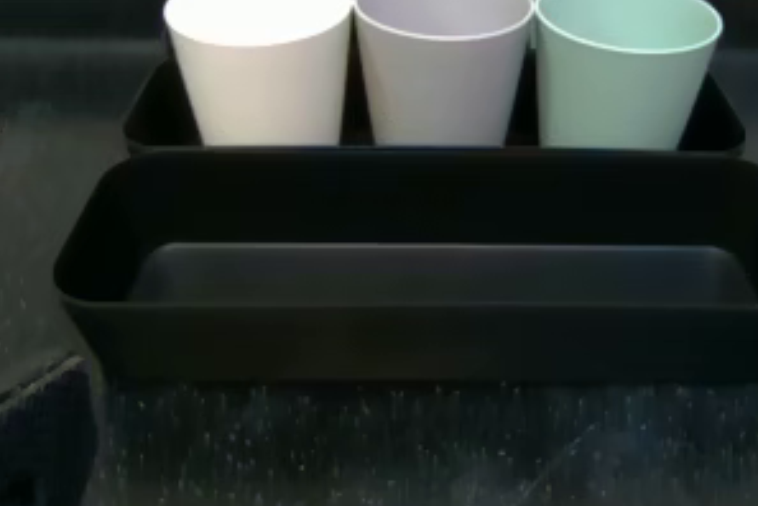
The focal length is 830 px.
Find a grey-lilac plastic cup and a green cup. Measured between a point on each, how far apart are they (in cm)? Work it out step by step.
Grey-lilac plastic cup: pixel (422, 88), depth ≈ 36.4 cm
Green cup: pixel (621, 54), depth ≈ 35.6 cm
Difference in the image plane ≈ 8.7 cm
Depth difference = 36.4 - 35.6 = 0.8 cm
Distance = √(difference in the image plane² + depth difference²) = √(8.7² + 0.8²) = 8.7 cm
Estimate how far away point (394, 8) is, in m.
0.409
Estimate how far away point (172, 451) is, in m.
0.276
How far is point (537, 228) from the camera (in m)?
0.368
